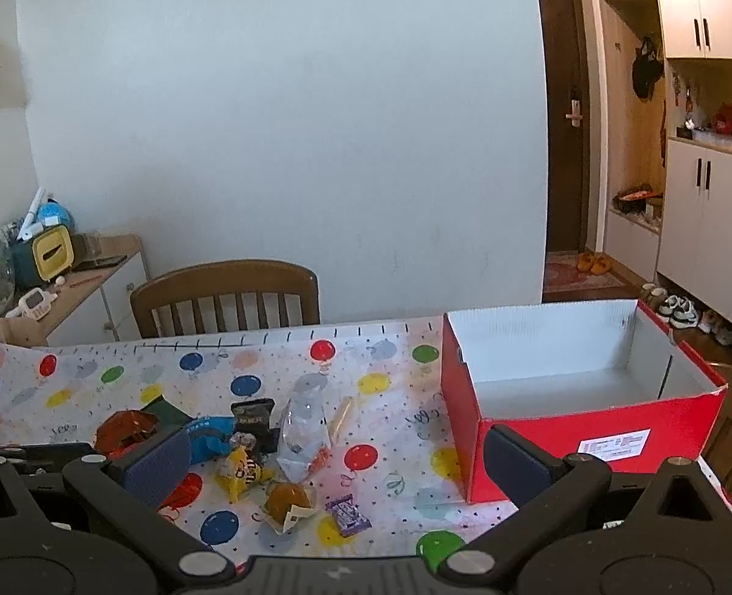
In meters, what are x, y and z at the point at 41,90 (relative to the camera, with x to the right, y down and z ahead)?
(-1.012, -0.681, 1.066)

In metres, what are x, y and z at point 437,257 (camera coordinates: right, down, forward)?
(0.221, -0.126, 1.405)

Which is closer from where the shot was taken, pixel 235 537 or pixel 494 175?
pixel 235 537

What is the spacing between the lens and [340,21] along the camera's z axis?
110.4cm

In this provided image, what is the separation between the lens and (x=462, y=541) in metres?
0.356

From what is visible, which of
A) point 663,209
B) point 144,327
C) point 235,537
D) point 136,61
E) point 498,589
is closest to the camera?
point 498,589

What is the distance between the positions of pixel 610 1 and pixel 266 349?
3112 millimetres

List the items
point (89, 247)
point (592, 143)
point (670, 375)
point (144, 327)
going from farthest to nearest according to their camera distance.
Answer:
1. point (592, 143)
2. point (89, 247)
3. point (144, 327)
4. point (670, 375)

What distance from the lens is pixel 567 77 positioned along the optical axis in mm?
2625

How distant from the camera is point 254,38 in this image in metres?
1.103

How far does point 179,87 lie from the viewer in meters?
1.137

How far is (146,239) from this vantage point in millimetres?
1304

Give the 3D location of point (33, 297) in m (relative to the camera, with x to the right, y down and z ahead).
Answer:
(-0.728, -0.010, 0.810)

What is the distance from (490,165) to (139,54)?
1093 millimetres

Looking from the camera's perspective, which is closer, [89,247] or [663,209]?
[89,247]

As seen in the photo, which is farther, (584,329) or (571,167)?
(571,167)

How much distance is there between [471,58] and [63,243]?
4.204 feet

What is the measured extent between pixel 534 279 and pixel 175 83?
4.191 feet

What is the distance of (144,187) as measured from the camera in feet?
4.071

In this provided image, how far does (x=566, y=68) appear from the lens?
2598 millimetres

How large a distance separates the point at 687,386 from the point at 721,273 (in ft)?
6.430

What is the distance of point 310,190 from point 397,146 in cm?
28.1

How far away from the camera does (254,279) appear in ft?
3.312
